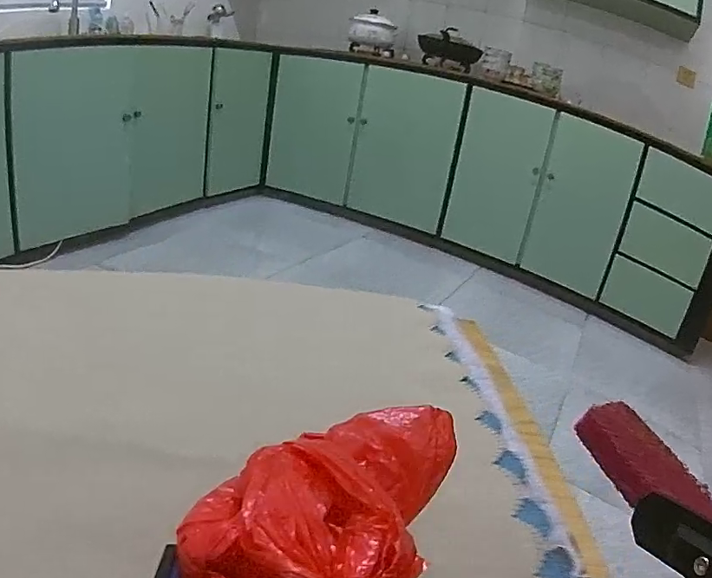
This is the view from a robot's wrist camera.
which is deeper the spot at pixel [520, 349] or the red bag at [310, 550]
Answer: the spot at pixel [520, 349]
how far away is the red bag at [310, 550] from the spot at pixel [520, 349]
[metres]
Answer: roughly 1.577 m
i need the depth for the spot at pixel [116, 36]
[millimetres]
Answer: roughly 1543 mm
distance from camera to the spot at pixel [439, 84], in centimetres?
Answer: roughly 205.1 cm
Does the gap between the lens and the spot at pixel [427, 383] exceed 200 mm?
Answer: yep
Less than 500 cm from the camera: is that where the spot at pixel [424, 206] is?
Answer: yep
